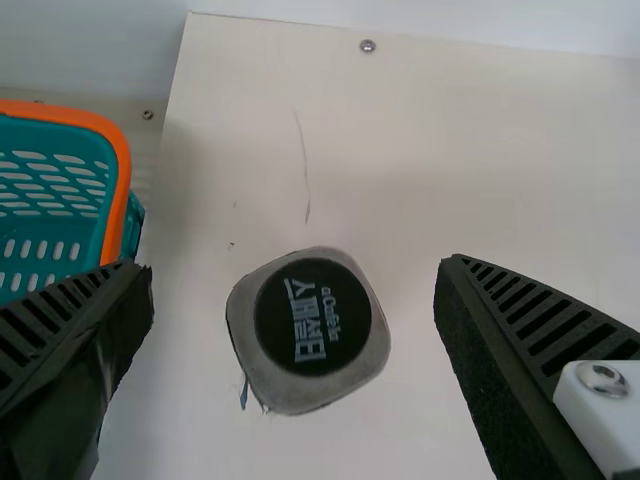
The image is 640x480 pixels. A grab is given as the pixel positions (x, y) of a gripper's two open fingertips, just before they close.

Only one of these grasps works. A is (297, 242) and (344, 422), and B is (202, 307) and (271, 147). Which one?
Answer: A

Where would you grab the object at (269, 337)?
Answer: [[210, 285], [397, 370]]

